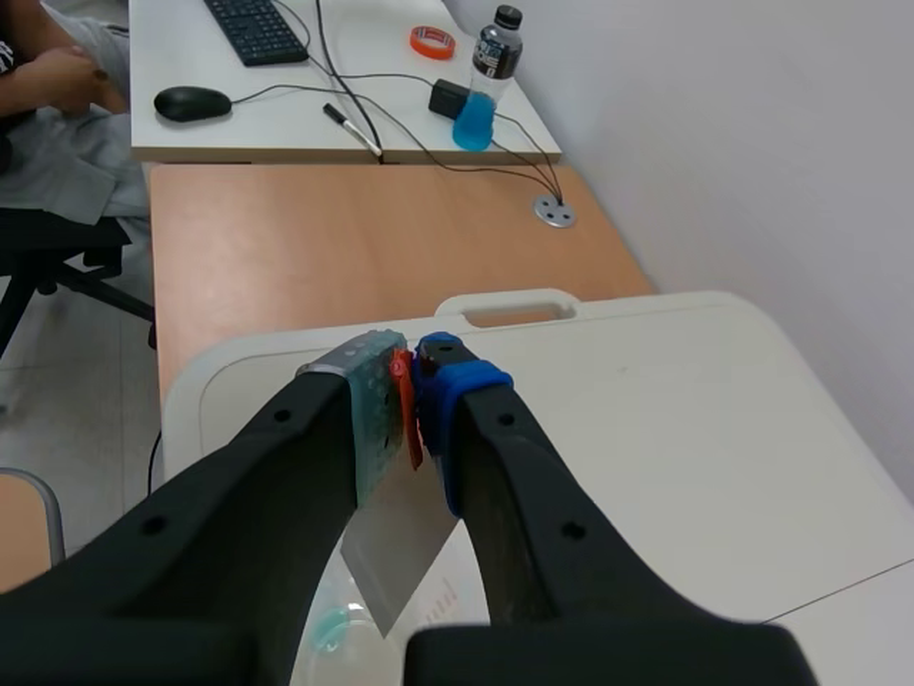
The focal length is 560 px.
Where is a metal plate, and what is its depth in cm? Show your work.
Pixel: (557, 215)
Edges: (534, 202), (574, 222)
Apparent size = sqrt((574 - 534)**2 + (222 - 202)**2) = 45 px
Real size ~ 7.1 cm
Depth = focal length * real size / apparent size = 560 * 7.1 / 45 = 88.4 cm
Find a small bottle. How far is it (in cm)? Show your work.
Pixel: (500, 46)
Edges: (473, 72), (509, 84)
Apparent size = sqrt((509 - 473)**2 + (84 - 72)**2) = 38 px
Real size ~ 5.9 cm
Depth = focal length * real size / apparent size = 560 * 5.9 / 38 = 86.9 cm
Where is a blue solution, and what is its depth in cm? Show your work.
Pixel: (474, 132)
Edges: (465, 147), (490, 97)
Apparent size = sqrt((490 - 465)**2 + (147 - 97)**2) = 56 px
Real size ~ 8.6 cm
Depth = focal length * real size / apparent size = 560 * 8.6 / 56 = 86.0 cm
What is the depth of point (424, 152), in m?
0.890
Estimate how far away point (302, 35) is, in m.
0.986
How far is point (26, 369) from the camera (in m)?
1.241
